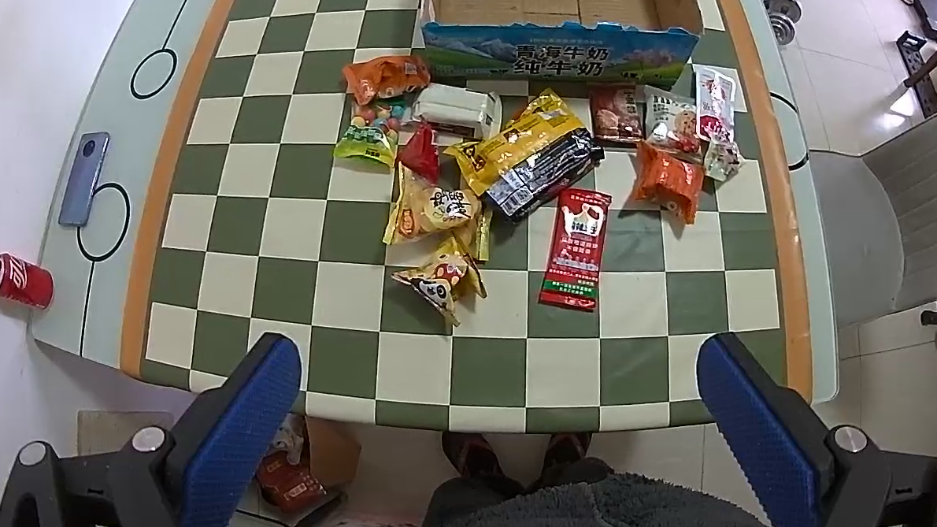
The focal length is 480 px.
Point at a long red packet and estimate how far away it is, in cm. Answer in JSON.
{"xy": [574, 250], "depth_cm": 52.8}
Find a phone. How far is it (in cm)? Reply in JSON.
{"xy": [84, 179], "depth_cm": 54.6}
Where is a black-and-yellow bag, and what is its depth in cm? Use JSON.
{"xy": [533, 150], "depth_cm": 53.8}
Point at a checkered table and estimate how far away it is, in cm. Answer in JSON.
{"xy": [257, 241], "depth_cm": 53.0}
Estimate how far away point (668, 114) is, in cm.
57.9
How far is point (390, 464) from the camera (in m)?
1.05
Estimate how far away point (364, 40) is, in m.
0.64
